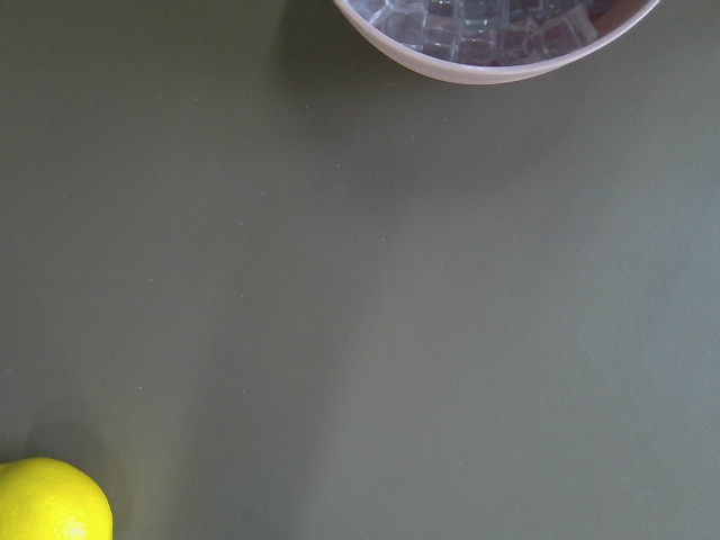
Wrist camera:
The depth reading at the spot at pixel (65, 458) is 355 mm.
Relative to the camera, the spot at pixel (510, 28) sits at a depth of 289 mm.
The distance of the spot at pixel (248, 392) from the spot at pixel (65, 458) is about 135 mm.
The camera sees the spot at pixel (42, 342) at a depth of 355 mm.
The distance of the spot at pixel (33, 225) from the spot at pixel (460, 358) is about 303 mm.
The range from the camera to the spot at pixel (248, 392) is 348 mm.
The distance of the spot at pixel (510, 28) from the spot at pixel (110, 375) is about 332 mm.
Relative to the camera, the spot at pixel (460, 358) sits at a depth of 340 mm.
